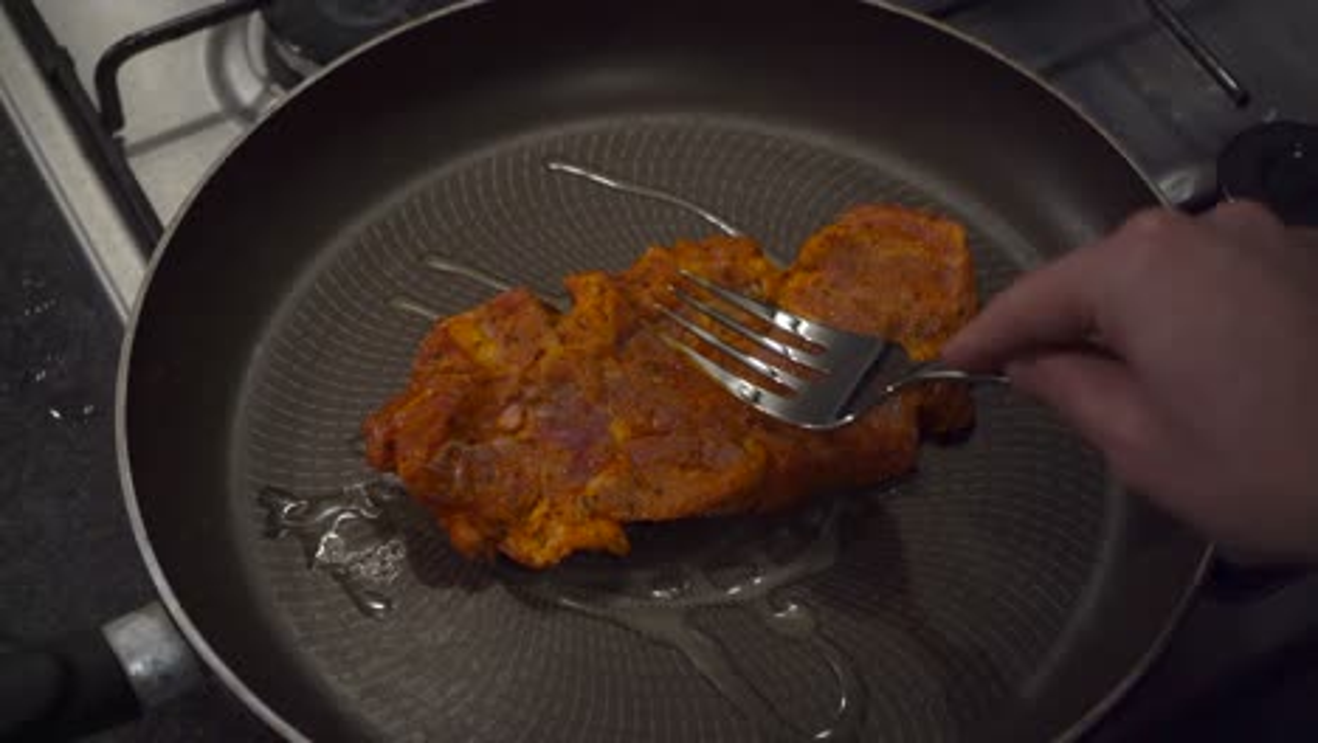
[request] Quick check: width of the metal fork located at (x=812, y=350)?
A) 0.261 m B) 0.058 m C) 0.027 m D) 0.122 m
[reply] C
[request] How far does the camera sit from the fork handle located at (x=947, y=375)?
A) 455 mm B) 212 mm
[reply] A
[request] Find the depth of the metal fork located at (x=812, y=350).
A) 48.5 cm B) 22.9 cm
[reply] A
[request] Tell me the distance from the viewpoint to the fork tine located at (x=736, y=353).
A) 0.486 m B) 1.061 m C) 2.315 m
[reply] A
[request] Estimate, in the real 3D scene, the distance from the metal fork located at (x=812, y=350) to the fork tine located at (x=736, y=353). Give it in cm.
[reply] 2.0 cm.
